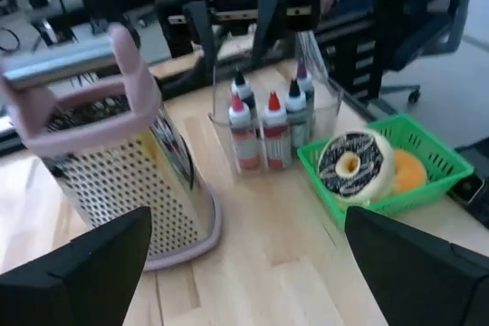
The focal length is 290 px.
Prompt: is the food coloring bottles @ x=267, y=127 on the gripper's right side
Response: Yes.

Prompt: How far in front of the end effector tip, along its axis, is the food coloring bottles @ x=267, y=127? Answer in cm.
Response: Approx. 27.6 cm.

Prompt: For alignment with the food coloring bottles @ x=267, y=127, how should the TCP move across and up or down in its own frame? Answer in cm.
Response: Right 4.4 cm / down 2.7 cm.

